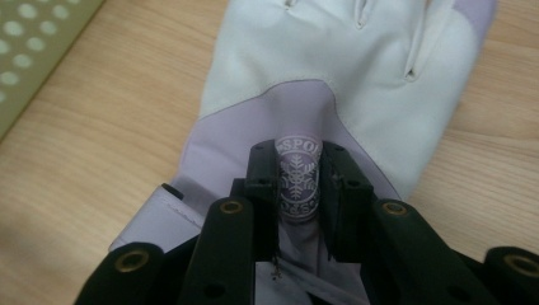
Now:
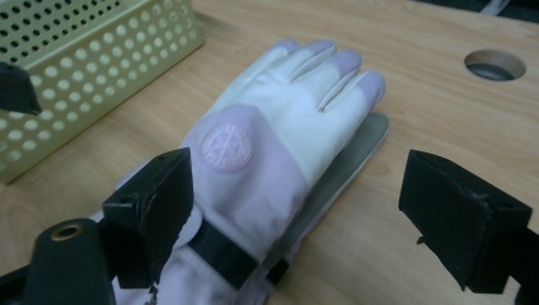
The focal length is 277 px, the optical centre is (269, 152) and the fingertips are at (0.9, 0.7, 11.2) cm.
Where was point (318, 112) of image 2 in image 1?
[406, 78]
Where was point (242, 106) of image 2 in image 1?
[299, 81]
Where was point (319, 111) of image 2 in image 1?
[408, 75]
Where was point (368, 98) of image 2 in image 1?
[479, 34]
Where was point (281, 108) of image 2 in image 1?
[356, 76]
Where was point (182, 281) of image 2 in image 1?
out of view
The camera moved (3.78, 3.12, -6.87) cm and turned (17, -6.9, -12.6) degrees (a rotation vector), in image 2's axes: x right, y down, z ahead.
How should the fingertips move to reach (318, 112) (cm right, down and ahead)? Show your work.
In image 1: (406, 78)
Lens distortion: small
Without the rotation = (406, 78) rotated by (-17, 6.9, 12.6) degrees = (452, 196)
Shift in x = 452 - 318 = 134 px
Pixels from centre = 452 - 269 = 183 px
Depth = (focal length × move right - pixels from centre × move ahead) / shift = (277 × 3.78 - 183 × (-6.87)) / 134 = (1047.06 - (-1257.21)) / 134 = 2304.27 / 134 = 17.2 cm
Right of the camera = (x - centre x) × depth / focal length = (318 - 269) × 17.2 / 277 = 3.0 cm
Down from the camera = (y - centre y) × depth / focal length = (112 - 152) × 17.2 / 277 = -2.5 cm
Offset = (right, down, depth) - fingertips = (3.0, -2.5, 17.2) - (0.9, 0.7, 11.2) = (2.1, -3.2, 6.0) cm
Would closing now pinch that exact spot? no
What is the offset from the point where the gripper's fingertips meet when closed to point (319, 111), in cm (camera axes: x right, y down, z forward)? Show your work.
In image 1: (408, 75)
Lens distortion: small
Without the rotation = (408, 75) rotated by (-17, 6.9, 12.6) degrees = (454, 193)
Shift in x = 454 - 319 = 135 px
Pixels from centre = 454 - 269 = 185 px
Depth = (focal length × move right - pixels from centre × move ahead) / shift = (277 × 3.78 - 185 × (-6.87)) / 135 = (1047.06 - (-1270.95)) / 135 = 2318.01 / 135 = 17.2 cm
Right of the camera = (x - centre x) × depth / focal length = (319 - 269) × 17.2 / 277 = 3.1 cm
Down from the camera = (y - centre y) × depth / focal length = (111 - 152) × 17.2 / 277 = -2.5 cm
Offset = (right, down, depth) - fingertips = (3.1, -2.5, 17.2) - (0.9, 0.7, 11.2) = (2.2, -3.2, 6.0) cm
Would closing now pinch that exact spot? no
